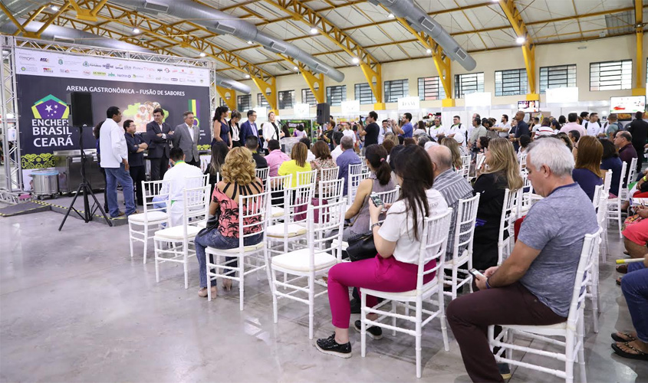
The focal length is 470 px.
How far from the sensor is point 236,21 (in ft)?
50.0

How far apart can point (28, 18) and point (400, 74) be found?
13.4m

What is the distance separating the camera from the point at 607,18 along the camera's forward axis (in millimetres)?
13695

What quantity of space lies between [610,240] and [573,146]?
129 cm

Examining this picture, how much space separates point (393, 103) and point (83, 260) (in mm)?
16247

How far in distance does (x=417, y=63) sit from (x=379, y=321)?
16816mm

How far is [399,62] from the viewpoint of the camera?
19094 millimetres

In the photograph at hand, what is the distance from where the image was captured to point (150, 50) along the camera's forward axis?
70.5 feet

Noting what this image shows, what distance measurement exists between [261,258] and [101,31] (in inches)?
818

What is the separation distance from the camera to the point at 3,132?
8117mm

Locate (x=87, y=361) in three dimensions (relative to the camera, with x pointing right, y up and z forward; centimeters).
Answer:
(-137, -98, 273)

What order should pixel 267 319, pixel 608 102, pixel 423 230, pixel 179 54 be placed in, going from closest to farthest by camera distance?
1. pixel 423 230
2. pixel 267 319
3. pixel 608 102
4. pixel 179 54

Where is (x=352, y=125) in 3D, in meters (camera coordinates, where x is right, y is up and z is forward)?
(0.86, 2.00, 14.30)

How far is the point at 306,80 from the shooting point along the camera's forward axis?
21297mm

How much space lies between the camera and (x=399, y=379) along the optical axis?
2465 millimetres

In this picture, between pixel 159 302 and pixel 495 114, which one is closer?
pixel 159 302

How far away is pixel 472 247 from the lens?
329cm

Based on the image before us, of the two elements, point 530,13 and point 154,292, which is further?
point 530,13

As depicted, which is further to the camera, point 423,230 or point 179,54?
point 179,54

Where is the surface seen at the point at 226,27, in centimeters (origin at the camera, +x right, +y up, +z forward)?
(-308, 520, 1498)

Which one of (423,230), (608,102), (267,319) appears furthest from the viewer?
(608,102)

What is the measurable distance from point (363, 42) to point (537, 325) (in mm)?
17274

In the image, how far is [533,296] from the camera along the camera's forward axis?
81.9 inches
